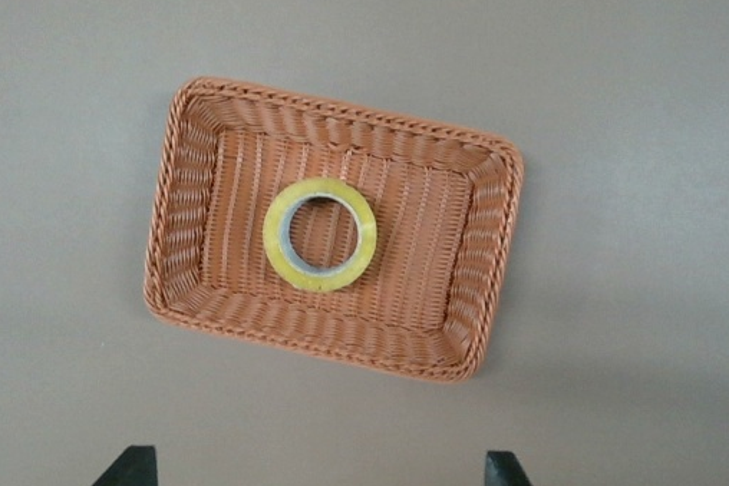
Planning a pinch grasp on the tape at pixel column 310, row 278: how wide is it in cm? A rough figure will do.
About 11 centimetres.
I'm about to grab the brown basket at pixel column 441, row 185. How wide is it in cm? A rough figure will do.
Somewhere near 24 centimetres.
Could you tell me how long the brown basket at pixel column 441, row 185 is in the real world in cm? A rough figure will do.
34 centimetres or so.
